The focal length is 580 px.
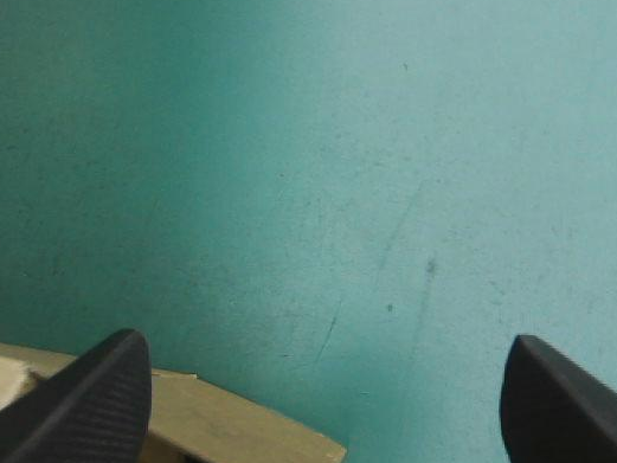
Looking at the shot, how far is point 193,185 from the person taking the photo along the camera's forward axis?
0.407 meters

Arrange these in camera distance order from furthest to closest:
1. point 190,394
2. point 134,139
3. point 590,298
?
point 134,139 → point 590,298 → point 190,394

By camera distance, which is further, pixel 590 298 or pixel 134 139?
pixel 134 139

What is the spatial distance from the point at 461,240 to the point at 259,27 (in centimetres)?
21.3

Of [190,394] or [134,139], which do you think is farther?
[134,139]

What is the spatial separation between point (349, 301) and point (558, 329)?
0.424ft

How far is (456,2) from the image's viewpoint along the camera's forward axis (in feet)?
1.384

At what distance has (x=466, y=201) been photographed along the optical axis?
1.266ft

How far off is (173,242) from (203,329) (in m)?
0.063

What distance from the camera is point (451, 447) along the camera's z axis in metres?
0.351

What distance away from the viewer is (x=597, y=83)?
15.65 inches

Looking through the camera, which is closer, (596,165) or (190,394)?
(190,394)

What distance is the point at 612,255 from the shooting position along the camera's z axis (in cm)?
36.9

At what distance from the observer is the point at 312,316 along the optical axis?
37.8 centimetres

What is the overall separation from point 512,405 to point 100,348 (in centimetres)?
8.0

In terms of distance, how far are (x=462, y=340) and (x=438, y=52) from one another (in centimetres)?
20.1

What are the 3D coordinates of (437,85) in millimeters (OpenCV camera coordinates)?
(91, -102, 408)

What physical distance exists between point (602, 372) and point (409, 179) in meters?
0.167

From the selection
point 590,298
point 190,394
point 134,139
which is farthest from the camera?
point 134,139

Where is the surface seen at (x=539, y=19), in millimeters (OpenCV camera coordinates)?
(164, -151, 413)

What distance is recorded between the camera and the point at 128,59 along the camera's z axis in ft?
1.424

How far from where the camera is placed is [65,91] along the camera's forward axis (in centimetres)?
43.2

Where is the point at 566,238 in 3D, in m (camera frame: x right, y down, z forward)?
(0.166, 0.005, 0.374)
